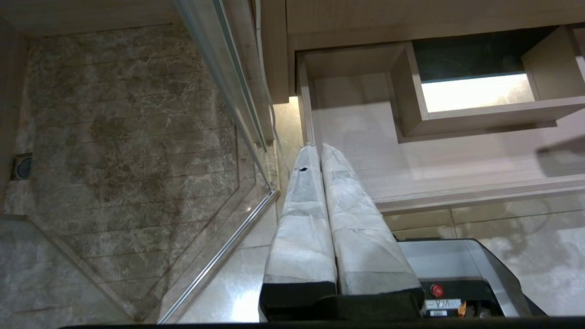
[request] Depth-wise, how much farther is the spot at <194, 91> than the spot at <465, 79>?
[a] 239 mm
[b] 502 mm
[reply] a
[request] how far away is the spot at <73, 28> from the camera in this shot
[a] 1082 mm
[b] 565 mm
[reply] a
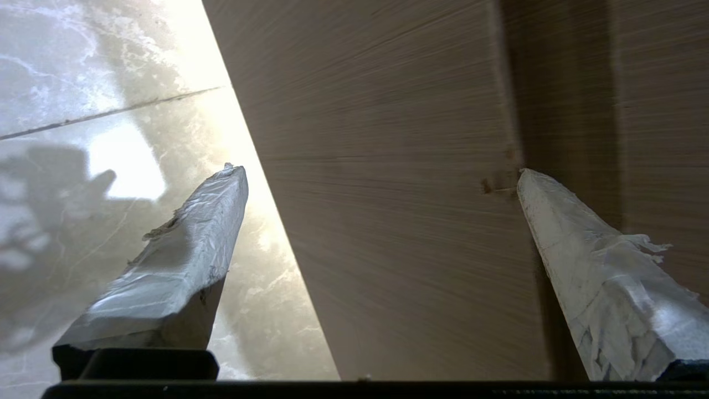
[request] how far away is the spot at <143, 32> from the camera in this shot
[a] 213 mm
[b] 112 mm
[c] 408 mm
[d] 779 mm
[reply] c
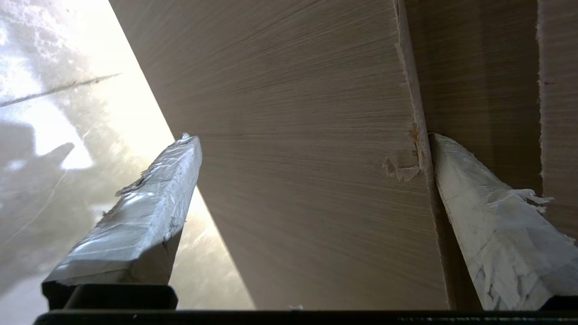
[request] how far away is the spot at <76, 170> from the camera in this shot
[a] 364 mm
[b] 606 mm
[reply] a
